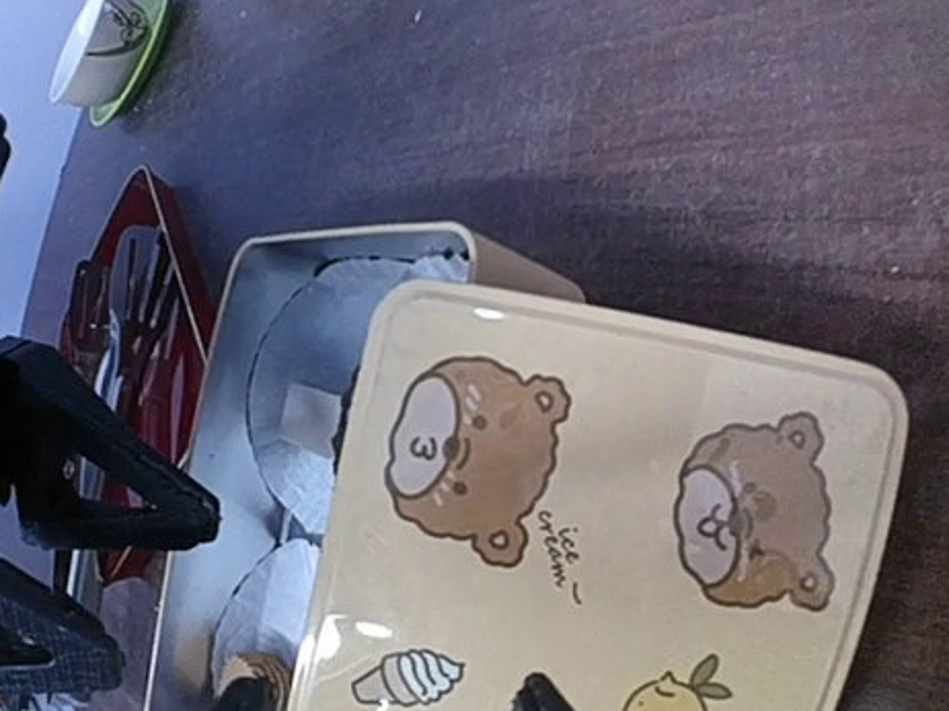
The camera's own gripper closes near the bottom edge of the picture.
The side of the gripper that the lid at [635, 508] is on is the right.
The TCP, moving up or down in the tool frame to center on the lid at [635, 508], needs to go 0.2 inches up.
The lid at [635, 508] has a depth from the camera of 5.0 inches.
